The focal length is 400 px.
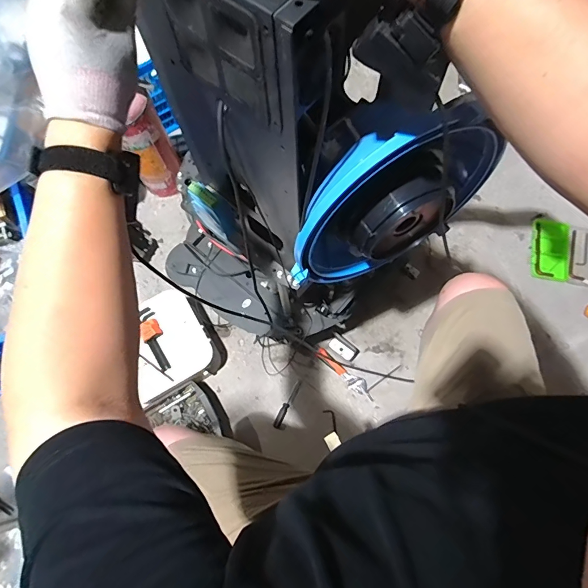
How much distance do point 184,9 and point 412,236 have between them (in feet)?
1.24

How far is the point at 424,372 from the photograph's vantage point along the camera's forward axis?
0.67 meters

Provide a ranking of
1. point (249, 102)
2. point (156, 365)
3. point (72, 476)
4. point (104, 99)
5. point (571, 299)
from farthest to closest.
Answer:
point (571, 299) > point (156, 365) > point (249, 102) > point (104, 99) > point (72, 476)

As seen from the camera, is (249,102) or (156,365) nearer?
(249,102)

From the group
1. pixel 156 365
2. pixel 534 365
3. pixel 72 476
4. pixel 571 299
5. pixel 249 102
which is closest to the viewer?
pixel 72 476

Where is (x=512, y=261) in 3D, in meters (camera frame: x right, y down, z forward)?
(0.650, -0.096, 1.179)

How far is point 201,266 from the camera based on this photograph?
1.01m

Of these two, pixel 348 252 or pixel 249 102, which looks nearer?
pixel 249 102

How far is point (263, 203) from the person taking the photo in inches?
22.26

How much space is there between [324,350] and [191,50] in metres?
0.84

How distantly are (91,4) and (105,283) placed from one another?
20.4 cm

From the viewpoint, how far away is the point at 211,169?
60.7cm

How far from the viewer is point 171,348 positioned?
1020mm

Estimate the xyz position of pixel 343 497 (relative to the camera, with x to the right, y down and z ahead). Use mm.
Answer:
(35, 143, 277)

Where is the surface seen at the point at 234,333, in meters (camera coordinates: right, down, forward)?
(-0.170, 0.113, 1.129)

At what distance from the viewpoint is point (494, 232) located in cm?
120.4

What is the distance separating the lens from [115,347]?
314 millimetres

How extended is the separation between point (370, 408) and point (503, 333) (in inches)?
20.66

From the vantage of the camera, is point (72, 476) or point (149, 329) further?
point (149, 329)

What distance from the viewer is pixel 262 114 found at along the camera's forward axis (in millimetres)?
379

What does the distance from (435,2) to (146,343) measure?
3.102ft

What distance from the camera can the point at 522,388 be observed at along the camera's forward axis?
1.869 feet

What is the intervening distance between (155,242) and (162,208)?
0.12m
